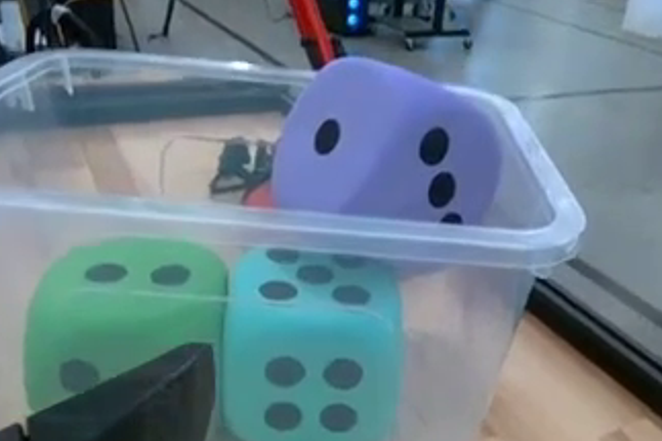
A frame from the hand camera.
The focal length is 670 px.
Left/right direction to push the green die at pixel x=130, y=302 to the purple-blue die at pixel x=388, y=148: right.
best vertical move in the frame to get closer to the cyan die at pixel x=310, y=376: down
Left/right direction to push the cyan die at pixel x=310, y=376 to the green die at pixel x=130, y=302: left.
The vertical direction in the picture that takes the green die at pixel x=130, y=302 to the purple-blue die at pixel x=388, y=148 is up.
